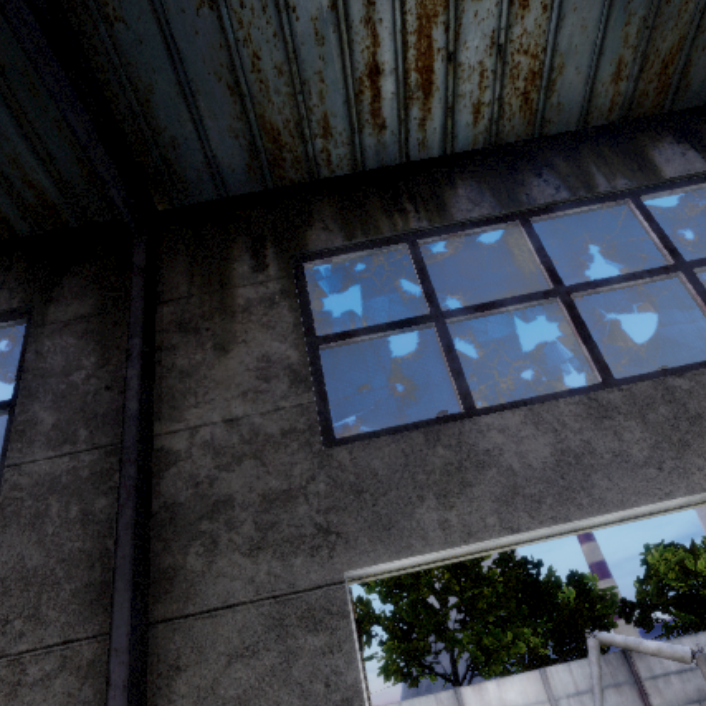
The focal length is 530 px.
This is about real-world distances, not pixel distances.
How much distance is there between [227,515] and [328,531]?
725 millimetres

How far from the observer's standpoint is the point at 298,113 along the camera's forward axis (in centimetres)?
521

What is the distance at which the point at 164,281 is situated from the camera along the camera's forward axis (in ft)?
16.6

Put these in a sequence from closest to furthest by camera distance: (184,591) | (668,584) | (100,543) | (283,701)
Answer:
(283,701), (184,591), (100,543), (668,584)

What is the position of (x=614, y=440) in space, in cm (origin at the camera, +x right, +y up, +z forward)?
(185, -63, 365)

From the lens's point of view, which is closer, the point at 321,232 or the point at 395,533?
the point at 395,533

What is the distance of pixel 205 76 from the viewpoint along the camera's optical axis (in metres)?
4.87

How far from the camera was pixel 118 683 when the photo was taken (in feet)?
9.33

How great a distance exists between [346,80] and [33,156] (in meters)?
2.95

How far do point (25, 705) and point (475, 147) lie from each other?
599cm

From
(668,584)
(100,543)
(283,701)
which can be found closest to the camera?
(283,701)

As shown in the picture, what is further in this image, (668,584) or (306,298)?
(668,584)

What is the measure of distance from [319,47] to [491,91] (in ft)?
5.66

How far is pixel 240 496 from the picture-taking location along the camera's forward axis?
12.1ft

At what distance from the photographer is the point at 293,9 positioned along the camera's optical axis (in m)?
4.62

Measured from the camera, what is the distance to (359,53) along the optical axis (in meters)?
4.93

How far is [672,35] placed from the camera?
17.2 feet

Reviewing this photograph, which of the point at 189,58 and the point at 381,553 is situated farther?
the point at 189,58

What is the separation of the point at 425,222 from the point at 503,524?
2982 millimetres

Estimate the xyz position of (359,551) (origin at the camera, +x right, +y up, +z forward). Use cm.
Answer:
(5, -132, 338)

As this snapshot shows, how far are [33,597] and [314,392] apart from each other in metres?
2.35

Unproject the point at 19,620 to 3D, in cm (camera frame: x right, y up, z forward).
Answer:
(-215, -174, 335)

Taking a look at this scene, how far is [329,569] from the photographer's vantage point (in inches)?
131
